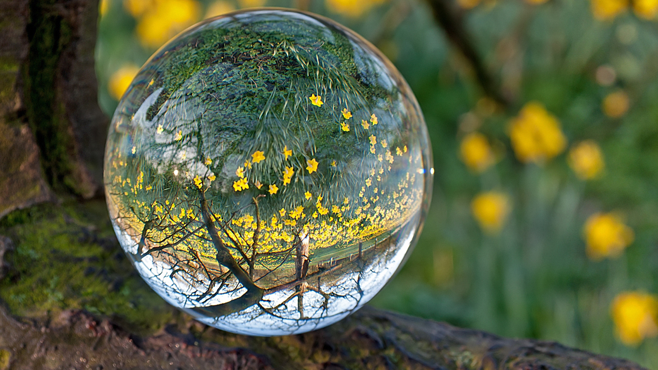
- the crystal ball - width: 7.9 cm.
